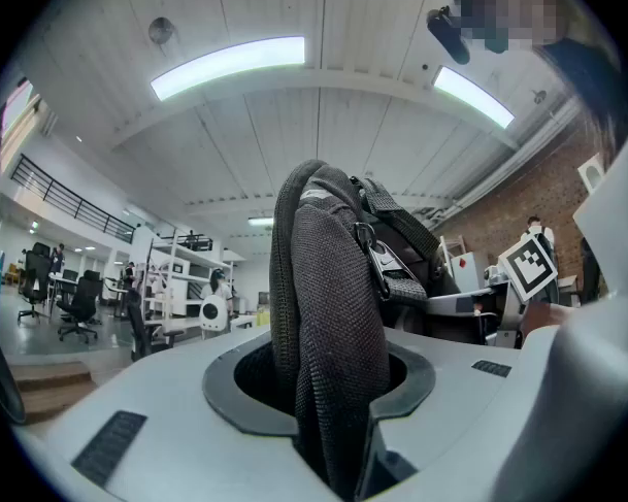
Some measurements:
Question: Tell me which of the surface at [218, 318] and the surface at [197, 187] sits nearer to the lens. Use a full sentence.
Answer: Looking at the surface at [218, 318] and the surface at [197, 187], the camera sits closer to the surface at [218, 318].

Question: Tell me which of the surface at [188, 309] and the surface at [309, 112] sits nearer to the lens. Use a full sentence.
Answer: Looking at the surface at [188, 309] and the surface at [309, 112], the camera sits closer to the surface at [309, 112].

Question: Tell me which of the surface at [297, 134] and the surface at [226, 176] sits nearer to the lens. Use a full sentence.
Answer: Looking at the surface at [297, 134] and the surface at [226, 176], the camera sits closer to the surface at [297, 134].

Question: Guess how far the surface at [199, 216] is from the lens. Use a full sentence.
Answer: The distance between the lens and the surface at [199, 216] is 331 cm.

